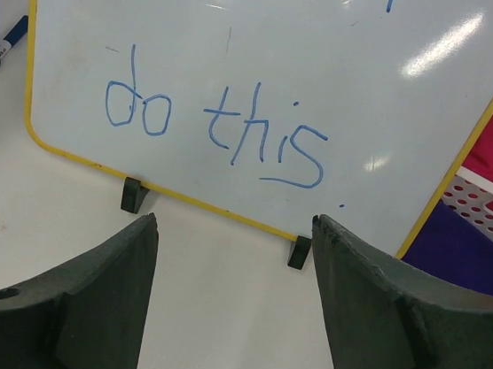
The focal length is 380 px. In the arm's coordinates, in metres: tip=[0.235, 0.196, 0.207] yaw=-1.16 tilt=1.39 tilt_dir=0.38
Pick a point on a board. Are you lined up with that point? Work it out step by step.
Board: pixel (285, 88)
Where the gripper would land, going straight down: (202, 309)
Gap right in the picture ≈ 0.047 m
Gap up in the picture ≈ 0.136 m
Picture right, in the arm's axes = (cos(yaw), sin(yaw)) = (cos(-1.16), sin(-1.16)) = (0.399, -0.917)
Picture up, in the arm's axes = (-sin(yaw), cos(yaw)) = (0.917, 0.399)
Move = gap right * picture right + gap up * picture up = 0.047 * (0.399, -0.917) + 0.136 * (0.917, 0.399) = (0.143, 0.011) m
New position = tip + move = (0.235, 0.196) + (0.143, 0.011) = (0.378, 0.207) m
Length of the move = sqrt(0.143^2 + 0.011^2) = 0.143 m
Lined up (within 0.02 m)? 0.143 >= 0.02, so no
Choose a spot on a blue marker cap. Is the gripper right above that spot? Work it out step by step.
Blue marker cap: pixel (19, 30)
Where the gripper would land, going straight down: (202, 309)
Gap right in the picture ≈ -0.218 m
Gap up in the picture ≈ 0.291 m
Picture right, in the arm's axes = (cos(yaw), sin(yaw)) = (cos(-1.16), sin(-1.16)) = (0.399, -0.917)
Picture up, in the arm's axes = (-sin(yaw), cos(yaw)) = (0.917, 0.399)
Move = gap right * picture right + gap up * picture up = -0.218 * (0.399, -0.917) + 0.291 * (0.917, 0.399) = (0.180, 0.316) m
New position = tip + move = (0.235, 0.196) + (0.180, 0.316) = (0.415, 0.512) m
Length of the move = sqrt(0.180^2 + 0.316^2) = 0.364 m
Lined up (within 0.02 m)? 0.364 >= 0.02, so no
